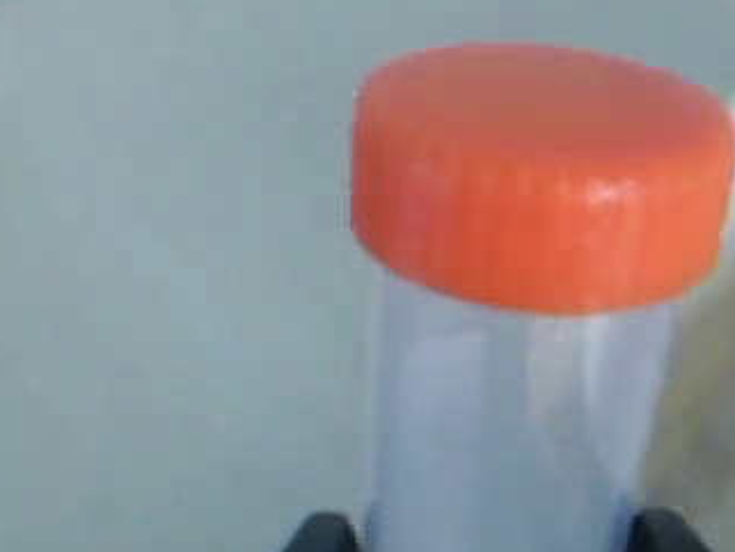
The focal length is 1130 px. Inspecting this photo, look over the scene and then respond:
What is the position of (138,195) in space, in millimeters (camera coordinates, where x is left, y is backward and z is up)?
(124, -638, 44)

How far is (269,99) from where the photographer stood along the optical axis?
656mm

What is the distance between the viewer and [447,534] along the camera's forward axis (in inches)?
4.07

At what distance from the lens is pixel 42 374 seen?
1.894 feet

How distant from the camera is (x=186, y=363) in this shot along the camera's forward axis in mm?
556

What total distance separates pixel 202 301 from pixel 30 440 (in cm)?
10.2

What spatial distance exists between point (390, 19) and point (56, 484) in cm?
31.9

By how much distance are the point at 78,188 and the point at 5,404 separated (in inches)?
5.56

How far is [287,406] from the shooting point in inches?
20.71

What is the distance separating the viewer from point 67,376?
1.873 ft

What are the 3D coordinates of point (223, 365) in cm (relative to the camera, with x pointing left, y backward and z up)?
(6.8, -55.0, -4.3)

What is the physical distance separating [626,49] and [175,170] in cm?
25.6

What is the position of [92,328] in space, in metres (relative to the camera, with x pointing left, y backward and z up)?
(0.136, -0.586, -0.027)

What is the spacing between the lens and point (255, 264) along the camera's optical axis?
582 mm

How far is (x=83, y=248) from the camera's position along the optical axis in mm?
626

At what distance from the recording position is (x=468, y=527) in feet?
0.337

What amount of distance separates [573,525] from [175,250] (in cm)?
51.6
